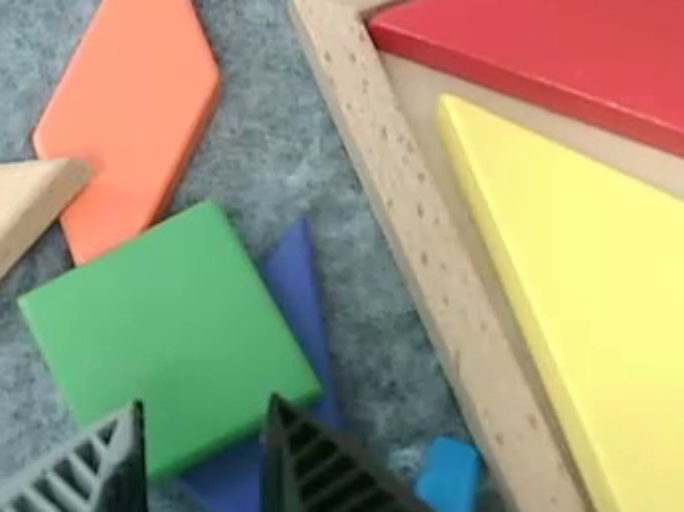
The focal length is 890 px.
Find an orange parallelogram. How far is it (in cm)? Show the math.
Location: (135, 89)
Endpoints: (70, 66), (202, 134)
Size in pixels = √((202 − 70)² + (134 − 66)²) = 148 px
True size ≈ 2.7 cm
Depth = focal length × true size / size in pixels = 890 × 2.7 / 148 = 16.2 cm
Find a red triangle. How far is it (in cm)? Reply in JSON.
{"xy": [641, 10], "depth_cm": 15.3}
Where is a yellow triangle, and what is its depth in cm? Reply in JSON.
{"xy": [619, 339], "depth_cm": 13.8}
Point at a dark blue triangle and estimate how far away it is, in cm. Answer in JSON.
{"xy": [293, 289], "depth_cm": 14.6}
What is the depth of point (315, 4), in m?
0.158
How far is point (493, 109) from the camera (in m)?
0.158
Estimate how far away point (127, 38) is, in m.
0.159
